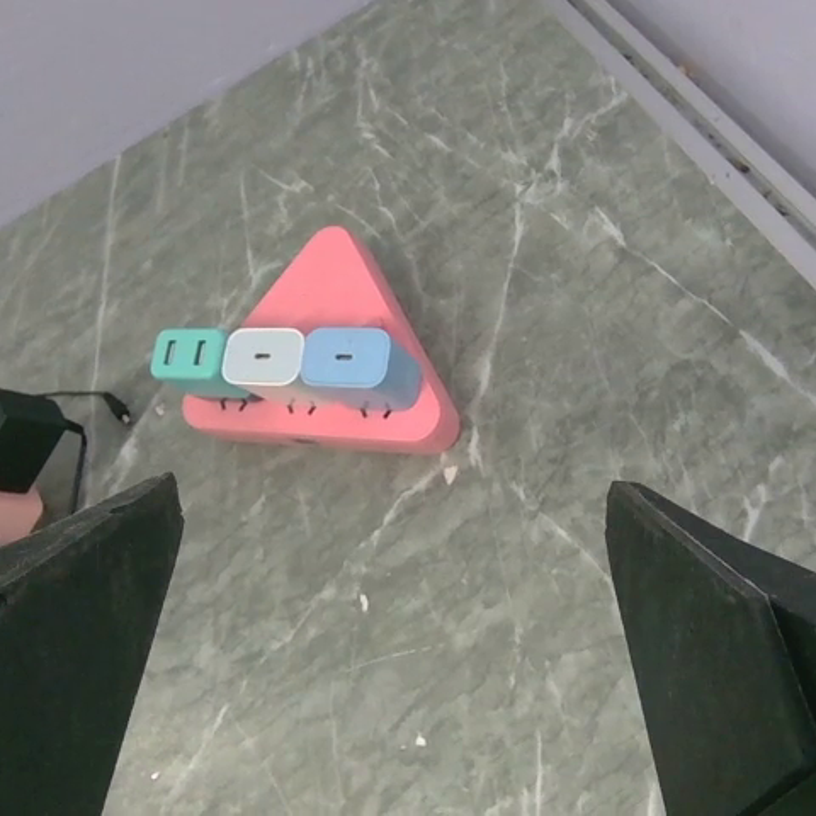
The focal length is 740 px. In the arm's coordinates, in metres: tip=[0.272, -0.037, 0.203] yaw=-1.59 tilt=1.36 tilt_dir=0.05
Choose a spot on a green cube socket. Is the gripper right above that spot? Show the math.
Green cube socket: at (184, 366)
Where the gripper would land: (565, 651)
Error right in the image ≈ -0.155 m
Error up in the image ≈ 0.127 m
Image right, in the arm's axes = (cos(yaw), sin(yaw)) = (cos(-1.59), sin(-1.59)) = (-0.019, -1.000)
Image up, in the arm's axes = (-sin(yaw), cos(yaw)) = (1.000, -0.019)
Move = error right · image right + error up · image up = -0.155 · (-0.019, -1.000) + 0.127 · (1.000, -0.019) = (0.130, 0.153) m
Goal = tip + move = (0.272, -0.037) + (0.130, 0.153) = (0.402, 0.116) m
Distance to move = √(0.130² + 0.153²) = 0.201 m
Lined up (within 0.02 m)? 0.201 ≥ 0.02, so no
